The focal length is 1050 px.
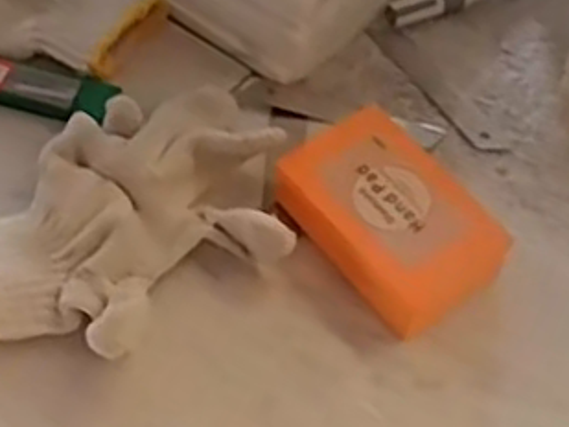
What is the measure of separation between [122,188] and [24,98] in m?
0.079

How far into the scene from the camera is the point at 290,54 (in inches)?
20.66

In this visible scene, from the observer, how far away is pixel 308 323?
45.3 centimetres

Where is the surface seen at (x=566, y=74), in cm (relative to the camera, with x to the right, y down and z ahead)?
(14.4, -7.1, 53.7)

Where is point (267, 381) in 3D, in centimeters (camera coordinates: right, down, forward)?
(-0.7, 7.0, 43.8)

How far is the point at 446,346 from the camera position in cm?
44.9

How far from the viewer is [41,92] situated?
1.684ft

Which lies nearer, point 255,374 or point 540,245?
point 255,374

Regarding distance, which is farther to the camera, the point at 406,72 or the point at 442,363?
the point at 406,72

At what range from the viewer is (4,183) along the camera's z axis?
493mm

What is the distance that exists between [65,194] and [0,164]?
1.91 inches

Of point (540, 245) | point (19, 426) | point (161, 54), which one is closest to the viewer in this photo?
point (19, 426)

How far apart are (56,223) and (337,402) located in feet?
0.477

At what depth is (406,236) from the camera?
0.448m

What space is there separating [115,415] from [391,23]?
0.865ft

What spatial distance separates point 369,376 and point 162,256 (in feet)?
0.339

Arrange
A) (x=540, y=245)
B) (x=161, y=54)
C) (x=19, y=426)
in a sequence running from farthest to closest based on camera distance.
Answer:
1. (x=161, y=54)
2. (x=540, y=245)
3. (x=19, y=426)

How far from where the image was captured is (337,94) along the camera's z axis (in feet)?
1.782

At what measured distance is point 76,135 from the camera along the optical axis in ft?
1.594

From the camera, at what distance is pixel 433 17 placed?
57.2cm

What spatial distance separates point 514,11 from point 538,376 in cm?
22.4

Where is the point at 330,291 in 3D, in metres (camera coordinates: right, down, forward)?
(0.020, 0.034, 0.459)

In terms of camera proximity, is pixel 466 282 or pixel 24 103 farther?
pixel 24 103
